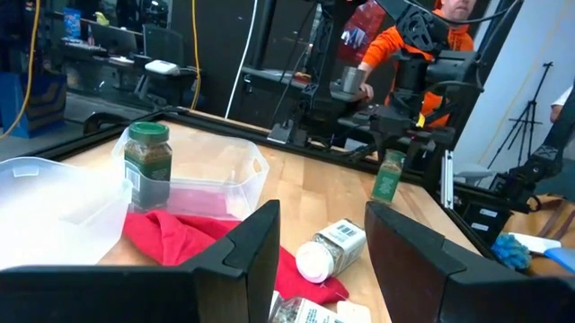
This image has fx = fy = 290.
- Give me the range from the camera to the point at (535, 223). A rough figure will do.
- 1.1 m.
- How far do you reckon the point at (387, 178) is from the point at (305, 89)? A rough figure will do.
- 0.3 m.
- I'm trying to figure out if the point at (490, 178) or the point at (48, 13) is closer to the camera. Which?
- The point at (490, 178).
- Which object has the greater depth, the point at (96, 39) or the point at (387, 178)?
- The point at (96, 39).
- What's the depth to the point at (50, 102)? A rough figure will do.
- 2.6 m.
- Estimate the true distance between the point at (535, 223) and the point at (96, 39). A rough figure will do.
- 3.5 m.
